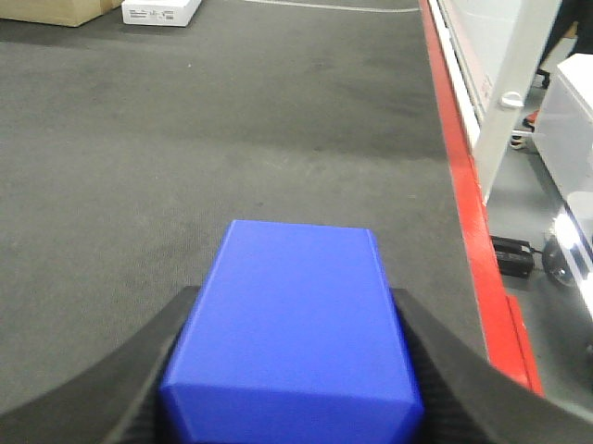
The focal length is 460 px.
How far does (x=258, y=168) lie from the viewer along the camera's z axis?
1.966 feet

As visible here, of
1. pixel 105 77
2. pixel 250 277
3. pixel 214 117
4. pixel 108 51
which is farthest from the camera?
pixel 108 51

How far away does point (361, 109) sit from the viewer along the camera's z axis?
2.447 feet

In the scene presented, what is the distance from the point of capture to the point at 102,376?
3.25 inches

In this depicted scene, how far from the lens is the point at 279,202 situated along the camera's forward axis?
54.3 cm

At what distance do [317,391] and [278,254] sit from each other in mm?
46

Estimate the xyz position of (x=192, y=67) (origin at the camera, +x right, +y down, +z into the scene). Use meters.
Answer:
(-0.192, -0.262, 0.861)

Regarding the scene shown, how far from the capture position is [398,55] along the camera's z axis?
943 millimetres

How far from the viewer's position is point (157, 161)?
604mm

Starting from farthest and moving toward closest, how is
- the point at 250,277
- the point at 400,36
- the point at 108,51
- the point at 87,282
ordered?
the point at 400,36, the point at 108,51, the point at 87,282, the point at 250,277

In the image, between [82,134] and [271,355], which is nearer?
[271,355]

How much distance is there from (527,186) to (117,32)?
67.84 inches

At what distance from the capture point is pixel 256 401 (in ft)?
0.269

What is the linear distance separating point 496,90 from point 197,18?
76.2 cm

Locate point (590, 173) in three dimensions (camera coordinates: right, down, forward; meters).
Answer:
(1.025, -0.116, 1.601)

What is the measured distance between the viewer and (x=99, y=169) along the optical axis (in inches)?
23.00

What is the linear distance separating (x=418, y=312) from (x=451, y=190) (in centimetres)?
49.0

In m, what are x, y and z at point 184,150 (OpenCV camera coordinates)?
(-0.151, -0.077, 0.628)

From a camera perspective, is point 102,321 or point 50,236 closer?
point 102,321

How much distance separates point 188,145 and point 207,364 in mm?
579

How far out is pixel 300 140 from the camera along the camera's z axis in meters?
0.662

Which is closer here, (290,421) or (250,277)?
(290,421)

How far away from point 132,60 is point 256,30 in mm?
302
